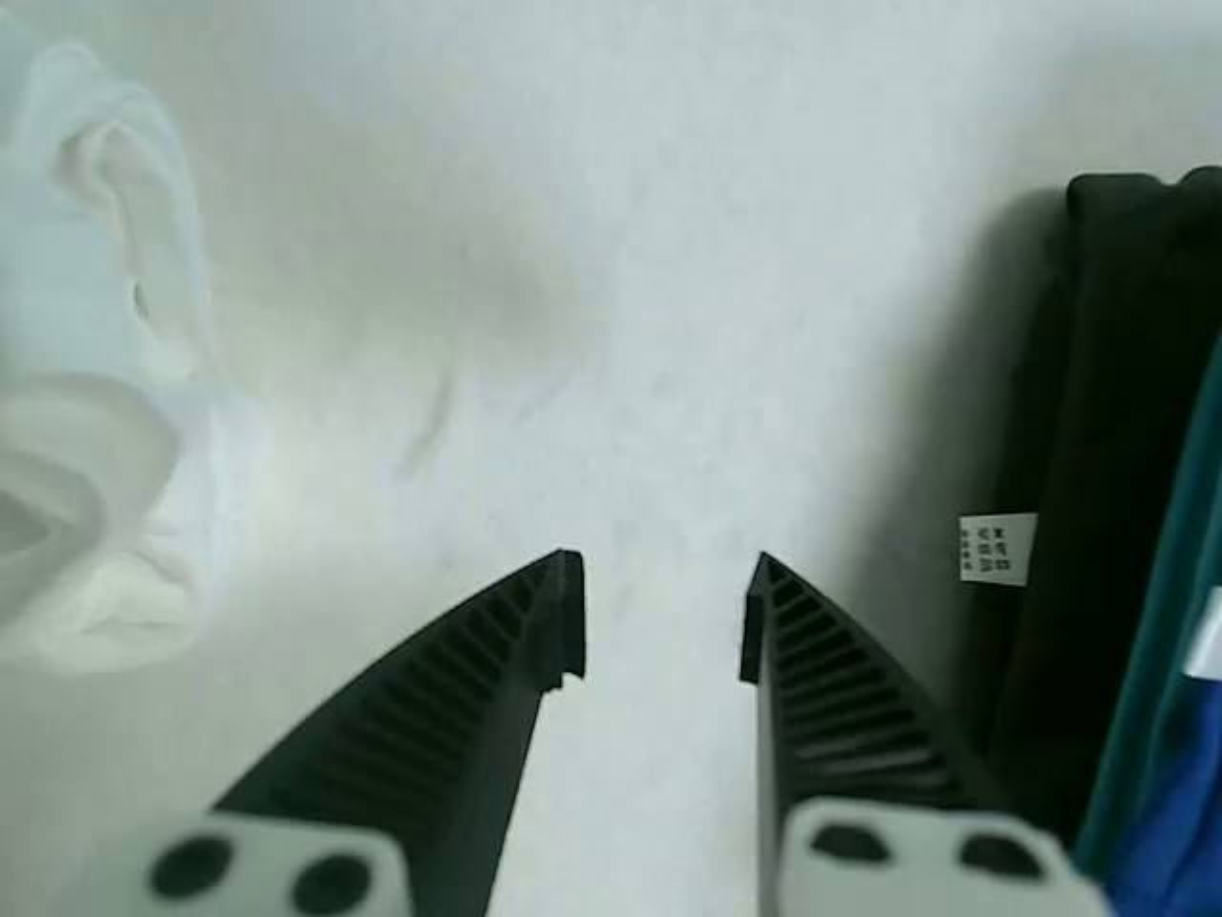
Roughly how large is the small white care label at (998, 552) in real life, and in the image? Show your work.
Actual size ≈ 1.4 cm
Opposite edges: (998, 514), (998, 583)
Apparent size = 583 − 514 = 69 px
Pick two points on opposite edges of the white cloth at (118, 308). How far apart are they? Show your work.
Actual size ≈ 11.4 cm
Opposite edges: (118, 79), (118, 667)
Apparent size = 667 − 79 = 588 px
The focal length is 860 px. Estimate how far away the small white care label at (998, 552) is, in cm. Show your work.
Distance = focal length × actual size ÷ apparent size = 860 × 1.4 ÷ 69 = 17.4 cm
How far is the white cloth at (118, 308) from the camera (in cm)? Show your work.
Distance = focal length × actual size ÷ apparent size = 860 × 11.4 ÷ 588 = 16.7 cm
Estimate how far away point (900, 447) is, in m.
0.183
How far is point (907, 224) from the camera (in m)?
0.177
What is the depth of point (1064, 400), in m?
0.161
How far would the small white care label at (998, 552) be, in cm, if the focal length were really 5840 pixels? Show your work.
Distance = focal length × actual size ÷ apparent size = 5840 × 1.4 ÷ 69 = 118.5 cm
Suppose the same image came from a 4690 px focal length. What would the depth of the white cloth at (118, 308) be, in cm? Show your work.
Distance = focal length × actual size ÷ apparent size = 4690 × 11.4 ÷ 588 = 90.9 cm
